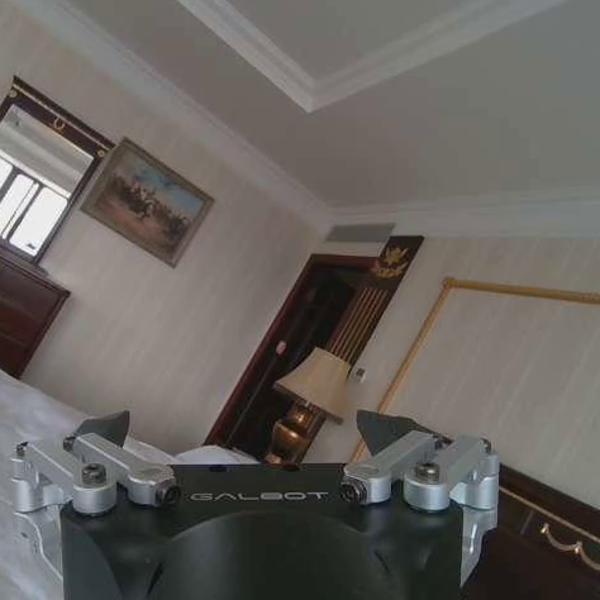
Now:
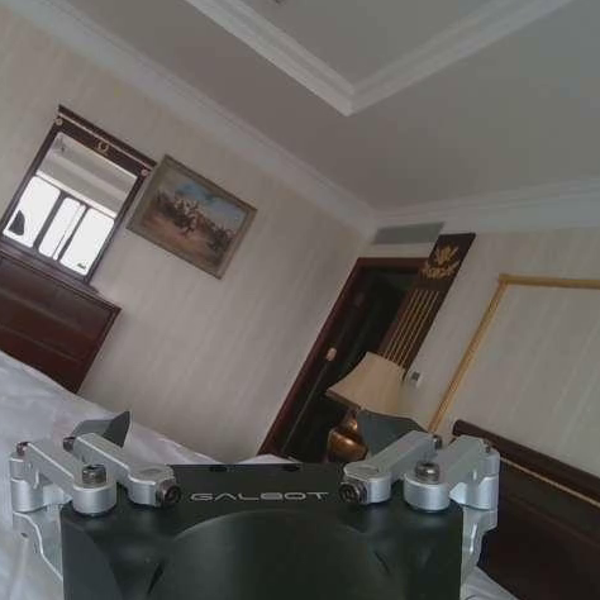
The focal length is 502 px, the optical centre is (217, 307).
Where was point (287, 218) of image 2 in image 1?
[245, 210]
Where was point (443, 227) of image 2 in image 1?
[394, 228]
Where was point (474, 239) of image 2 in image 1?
[422, 242]
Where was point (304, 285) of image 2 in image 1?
[257, 278]
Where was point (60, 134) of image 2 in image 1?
[14, 107]
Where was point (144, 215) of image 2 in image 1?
[99, 198]
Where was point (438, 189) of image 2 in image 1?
[392, 191]
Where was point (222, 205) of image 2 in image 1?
[179, 193]
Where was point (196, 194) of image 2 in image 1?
[154, 180]
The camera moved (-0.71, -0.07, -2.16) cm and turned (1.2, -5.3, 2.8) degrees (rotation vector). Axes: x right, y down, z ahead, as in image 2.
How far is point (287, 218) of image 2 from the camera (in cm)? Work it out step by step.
Same point in image 1: (245, 210)
Lens distortion: small
Corrected for the turn = (245, 210) rotated by (-1.2, 5.3, -2.8) degrees = (287, 218)
Disparity in x = 287 - 287 = 0 px, too small to triangulate
Depth by eye ≈ 386.0 cm
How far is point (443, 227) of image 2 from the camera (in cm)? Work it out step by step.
Same point in image 1: (394, 228)
Lens distortion: small
Corrected for the turn = (394, 228) rotated by (-1.2, 5.3, -2.8) degrees = (443, 226)
Disparity in y = 226 - 227 = -1 px, too small to triangulate
Depth by eye ≈ 325.3 cm
